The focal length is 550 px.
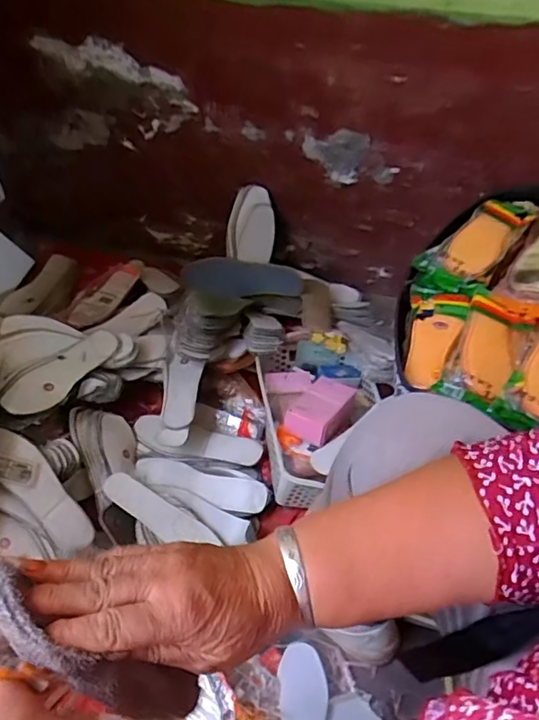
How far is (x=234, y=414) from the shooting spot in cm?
96.9

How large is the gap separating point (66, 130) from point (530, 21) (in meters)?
0.820

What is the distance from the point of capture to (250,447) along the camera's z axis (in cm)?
90.4

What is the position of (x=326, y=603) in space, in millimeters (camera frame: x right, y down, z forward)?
(34, 145, 318)

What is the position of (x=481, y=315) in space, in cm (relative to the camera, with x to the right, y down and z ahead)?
(26.2, -5.2, 72.7)

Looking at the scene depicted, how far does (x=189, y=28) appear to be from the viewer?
95.3 cm

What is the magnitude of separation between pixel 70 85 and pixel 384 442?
3.214 ft

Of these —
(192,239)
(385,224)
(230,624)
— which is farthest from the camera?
(192,239)

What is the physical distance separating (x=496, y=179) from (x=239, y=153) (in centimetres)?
44.8

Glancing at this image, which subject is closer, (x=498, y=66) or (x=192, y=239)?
(x=498, y=66)

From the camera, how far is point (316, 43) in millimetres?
917

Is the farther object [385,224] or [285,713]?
[385,224]

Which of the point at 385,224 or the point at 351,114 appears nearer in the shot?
the point at 351,114

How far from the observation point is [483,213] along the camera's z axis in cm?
84.0

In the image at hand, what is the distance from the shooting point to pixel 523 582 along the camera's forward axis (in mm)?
331

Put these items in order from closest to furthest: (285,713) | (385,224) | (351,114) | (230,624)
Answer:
1. (230,624)
2. (285,713)
3. (351,114)
4. (385,224)

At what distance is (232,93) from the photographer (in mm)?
1009

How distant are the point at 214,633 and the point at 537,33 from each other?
2.970 ft

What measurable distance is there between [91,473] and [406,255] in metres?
0.723

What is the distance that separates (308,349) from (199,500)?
1.100 ft

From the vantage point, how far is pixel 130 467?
87.8cm

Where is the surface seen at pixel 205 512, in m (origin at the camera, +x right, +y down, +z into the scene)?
(-0.100, 0.238, 0.831)

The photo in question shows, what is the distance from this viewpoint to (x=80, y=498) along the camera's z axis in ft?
2.779
